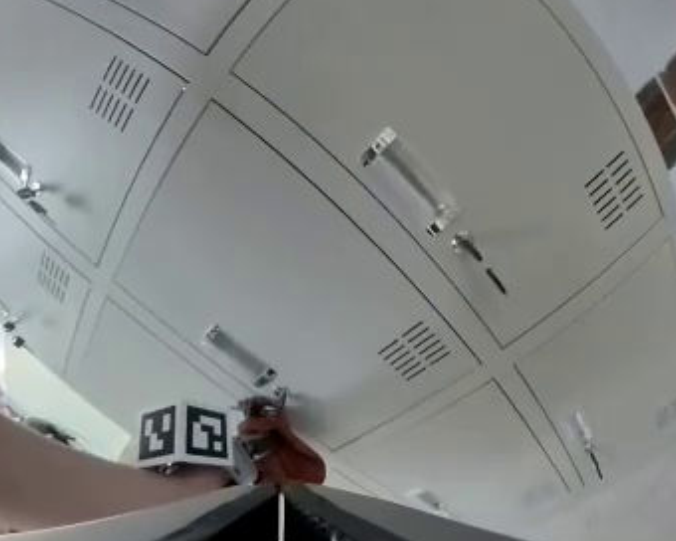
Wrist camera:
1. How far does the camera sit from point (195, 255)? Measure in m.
0.318 metres.
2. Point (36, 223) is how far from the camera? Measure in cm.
31.0 centimetres.
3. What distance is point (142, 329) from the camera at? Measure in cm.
35.1 centimetres.
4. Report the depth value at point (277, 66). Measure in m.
0.259 metres.
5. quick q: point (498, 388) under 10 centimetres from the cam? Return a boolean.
False
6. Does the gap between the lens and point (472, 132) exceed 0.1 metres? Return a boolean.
True
